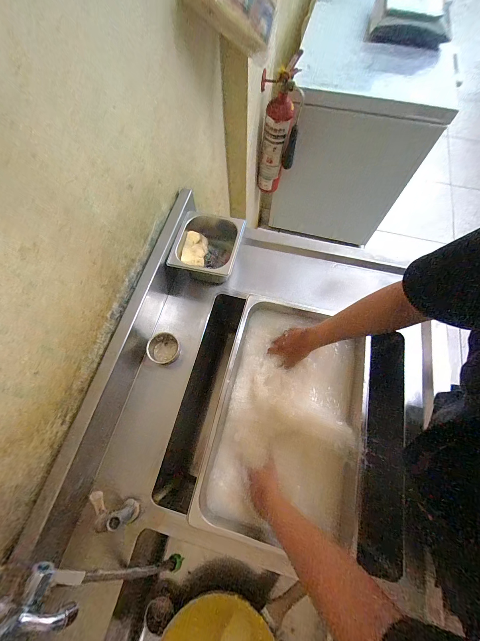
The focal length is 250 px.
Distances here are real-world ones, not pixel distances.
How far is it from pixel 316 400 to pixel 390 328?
0.814 feet

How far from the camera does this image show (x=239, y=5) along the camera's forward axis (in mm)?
542

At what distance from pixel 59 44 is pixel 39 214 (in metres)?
0.21

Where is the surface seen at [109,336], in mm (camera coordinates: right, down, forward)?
(-280, 35, 540)

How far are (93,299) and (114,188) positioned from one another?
0.672 ft

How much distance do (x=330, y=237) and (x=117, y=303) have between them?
165.9cm

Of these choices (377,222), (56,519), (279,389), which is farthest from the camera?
(377,222)

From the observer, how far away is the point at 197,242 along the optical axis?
0.66 m

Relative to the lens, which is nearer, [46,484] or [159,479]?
[46,484]

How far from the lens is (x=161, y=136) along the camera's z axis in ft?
1.83

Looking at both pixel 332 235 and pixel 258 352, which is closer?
pixel 258 352

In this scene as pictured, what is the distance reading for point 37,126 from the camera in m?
0.30

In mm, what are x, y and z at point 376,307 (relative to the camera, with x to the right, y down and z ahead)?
(270, -27, 498)

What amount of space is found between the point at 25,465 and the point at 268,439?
469 mm

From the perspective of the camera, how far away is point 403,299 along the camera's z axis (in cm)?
46.5

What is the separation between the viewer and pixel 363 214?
160.7 cm

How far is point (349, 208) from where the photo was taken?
1.59 m

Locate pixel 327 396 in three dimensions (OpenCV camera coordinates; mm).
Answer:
(218, 188, 622)

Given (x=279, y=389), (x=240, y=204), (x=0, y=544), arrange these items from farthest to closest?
(x=240, y=204)
(x=279, y=389)
(x=0, y=544)

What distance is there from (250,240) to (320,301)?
0.27m

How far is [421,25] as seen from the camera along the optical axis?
113.4 cm

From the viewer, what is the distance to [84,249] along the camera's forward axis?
42.0 cm

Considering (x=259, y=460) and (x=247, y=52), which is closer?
(x=259, y=460)
